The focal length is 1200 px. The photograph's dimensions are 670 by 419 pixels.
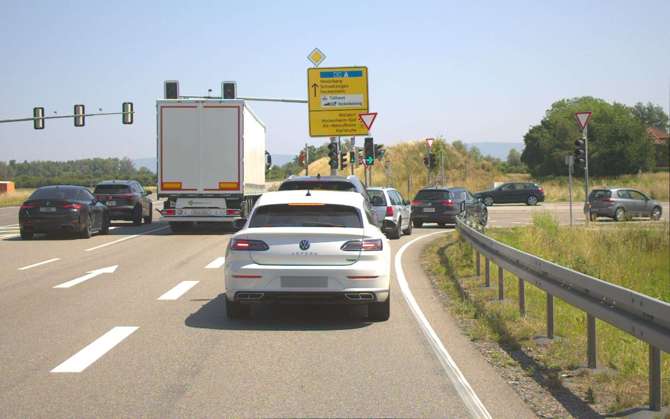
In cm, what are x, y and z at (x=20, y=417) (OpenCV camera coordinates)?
(-204, 138, 783)

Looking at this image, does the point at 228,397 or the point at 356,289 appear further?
the point at 356,289

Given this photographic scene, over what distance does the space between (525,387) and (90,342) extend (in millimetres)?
4351

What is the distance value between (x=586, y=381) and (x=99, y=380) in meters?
3.86

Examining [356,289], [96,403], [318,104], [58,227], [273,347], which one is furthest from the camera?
[318,104]

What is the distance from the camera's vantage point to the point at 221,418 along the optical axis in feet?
25.4

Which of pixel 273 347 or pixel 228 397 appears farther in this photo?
pixel 273 347

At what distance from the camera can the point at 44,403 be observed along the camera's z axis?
8241 millimetres

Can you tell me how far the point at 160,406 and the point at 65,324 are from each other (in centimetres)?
520

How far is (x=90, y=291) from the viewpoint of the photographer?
1679 cm

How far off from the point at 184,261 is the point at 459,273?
597cm

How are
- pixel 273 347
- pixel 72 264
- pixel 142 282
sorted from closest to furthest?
pixel 273 347
pixel 142 282
pixel 72 264

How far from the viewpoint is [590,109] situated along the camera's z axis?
153 ft

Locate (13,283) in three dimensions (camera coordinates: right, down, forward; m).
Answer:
(-4.91, 1.19, 18.38)

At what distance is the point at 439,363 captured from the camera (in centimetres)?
1019

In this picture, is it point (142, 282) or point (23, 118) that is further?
point (23, 118)

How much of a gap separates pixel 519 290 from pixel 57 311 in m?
6.58

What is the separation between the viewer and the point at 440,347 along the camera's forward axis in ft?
36.7

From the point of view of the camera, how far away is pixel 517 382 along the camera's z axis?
9.51 m

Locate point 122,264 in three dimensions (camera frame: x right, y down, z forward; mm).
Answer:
(-3909, 1100, 22229)

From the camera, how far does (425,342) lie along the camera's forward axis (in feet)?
38.1

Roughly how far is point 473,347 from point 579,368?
1277 mm

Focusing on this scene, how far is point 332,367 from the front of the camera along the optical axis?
998 cm
